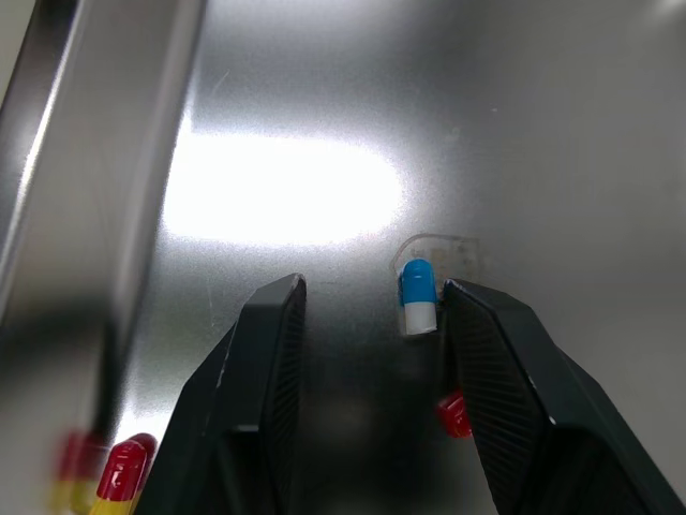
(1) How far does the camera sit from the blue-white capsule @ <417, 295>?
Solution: Roughly 10.4 centimetres
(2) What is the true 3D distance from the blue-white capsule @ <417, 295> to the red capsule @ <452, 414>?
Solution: Roughly 2.9 centimetres
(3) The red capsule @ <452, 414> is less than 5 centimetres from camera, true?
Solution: No
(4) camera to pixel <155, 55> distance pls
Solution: Roughly 11.3 centimetres
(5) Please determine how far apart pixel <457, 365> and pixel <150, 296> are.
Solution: Roughly 7.8 centimetres
